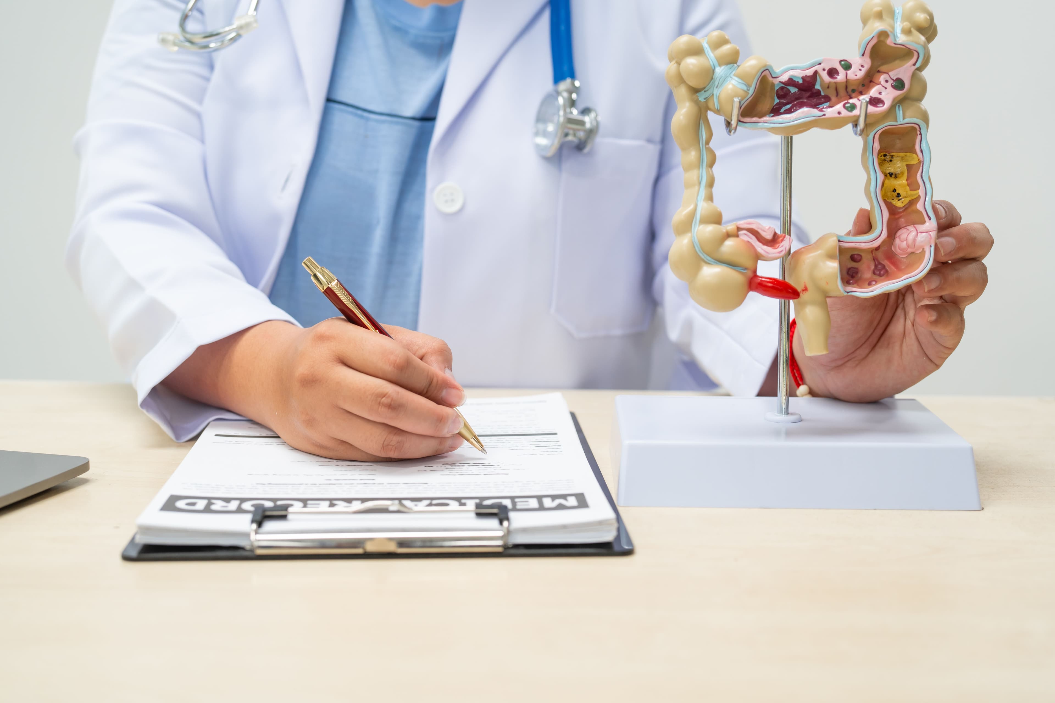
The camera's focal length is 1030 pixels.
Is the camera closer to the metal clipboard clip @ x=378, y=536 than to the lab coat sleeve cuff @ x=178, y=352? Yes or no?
Yes.
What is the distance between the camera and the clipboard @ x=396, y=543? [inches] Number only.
16.9
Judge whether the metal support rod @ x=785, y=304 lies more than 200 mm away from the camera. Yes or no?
Yes.
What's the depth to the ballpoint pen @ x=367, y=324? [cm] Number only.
54.3
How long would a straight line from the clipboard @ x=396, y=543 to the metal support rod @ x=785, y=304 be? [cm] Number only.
23.5
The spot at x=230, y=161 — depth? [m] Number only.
0.779
